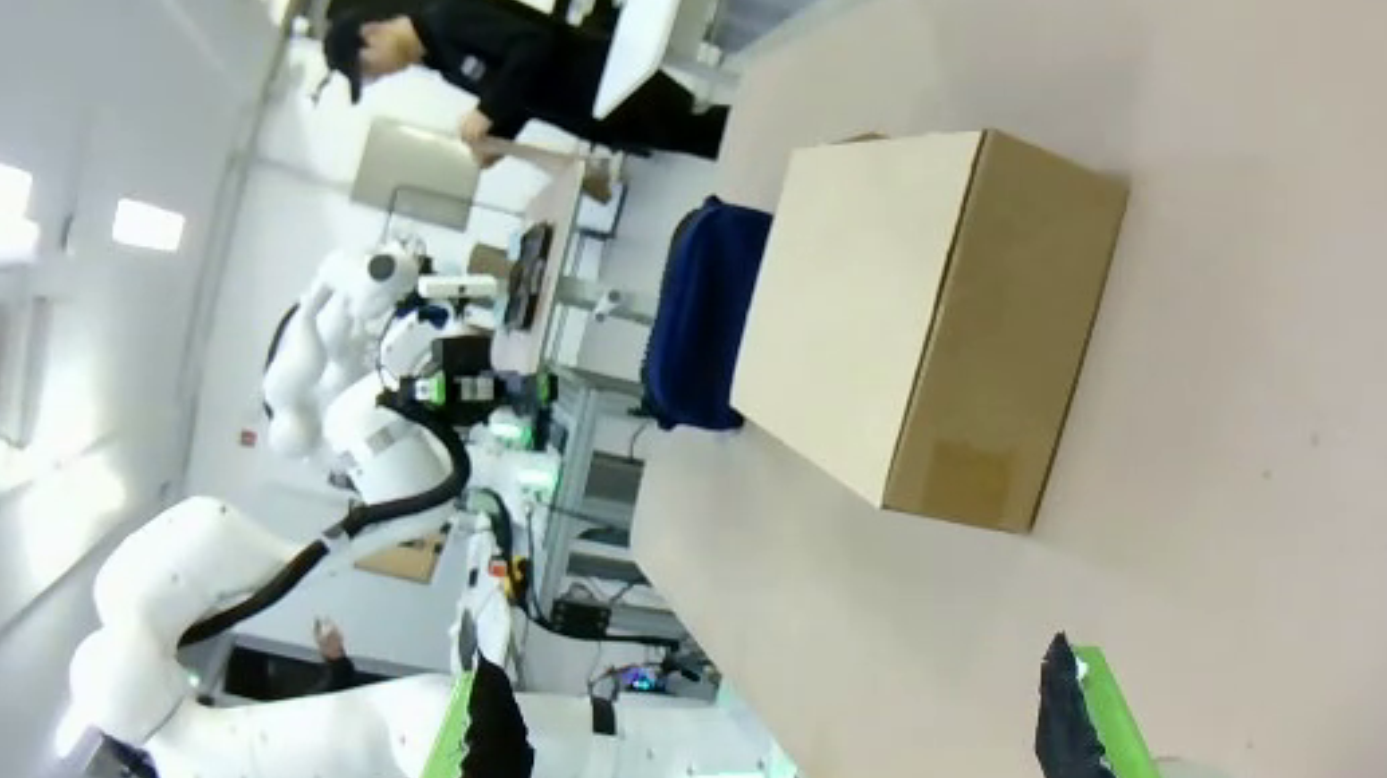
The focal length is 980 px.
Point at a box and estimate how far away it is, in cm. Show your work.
Pixel: (926, 301)
Endpoints: (872, 501), (971, 133)
Apparent size = √((971 - 872)² + (501 - 133)²) = 381 px
True size ≈ 18.0 cm
Depth = focal length · true size / apparent size = 980 · 18.0 / 381 = 46.3 cm
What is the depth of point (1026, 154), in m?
0.438
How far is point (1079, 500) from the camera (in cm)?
44.6
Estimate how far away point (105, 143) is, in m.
3.050
